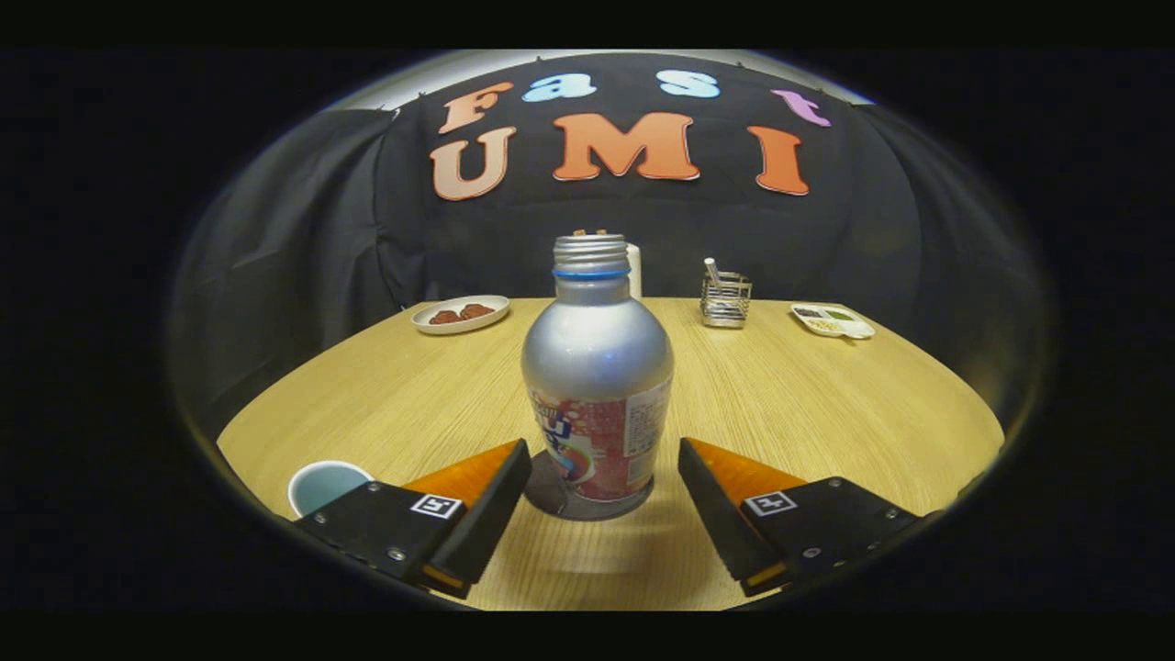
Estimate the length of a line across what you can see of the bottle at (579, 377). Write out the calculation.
Real size: about 6.6 cm
Edge pixels: (523, 377), (672, 377)
Apparent size = 672 - 523 = 149 px
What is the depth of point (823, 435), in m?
0.207
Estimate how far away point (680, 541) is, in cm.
13.7
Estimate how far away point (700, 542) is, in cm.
13.3
